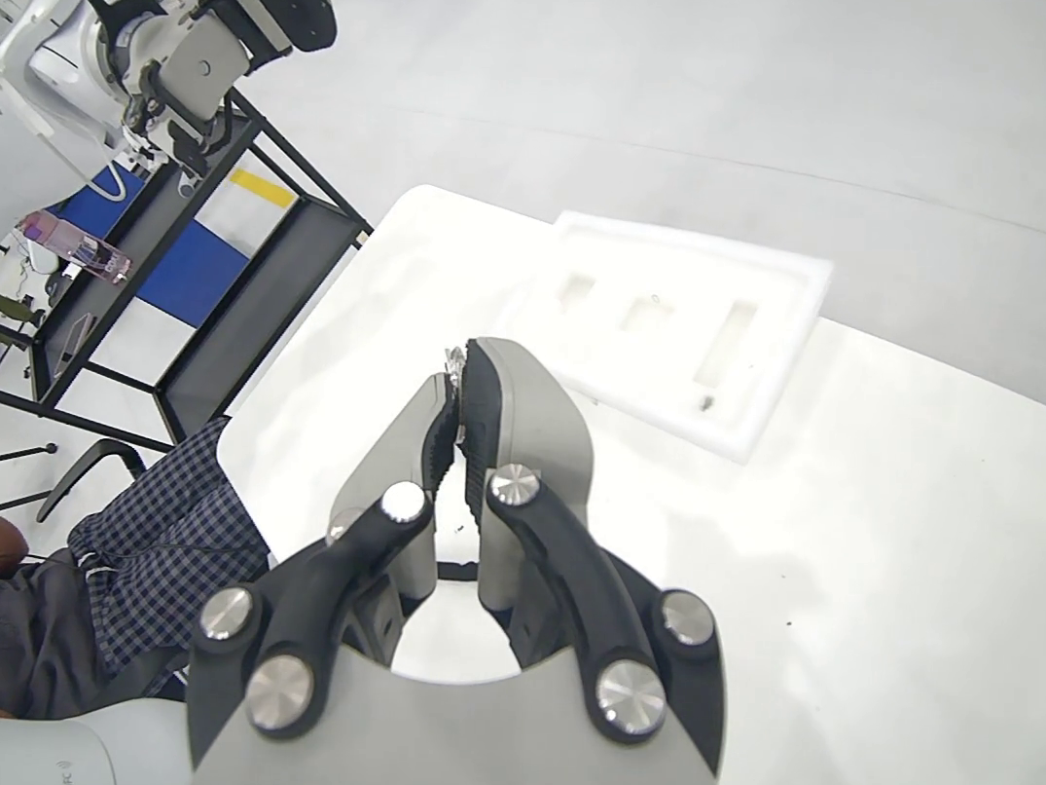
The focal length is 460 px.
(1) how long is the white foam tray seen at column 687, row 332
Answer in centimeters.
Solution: It's 29.9 centimeters long.
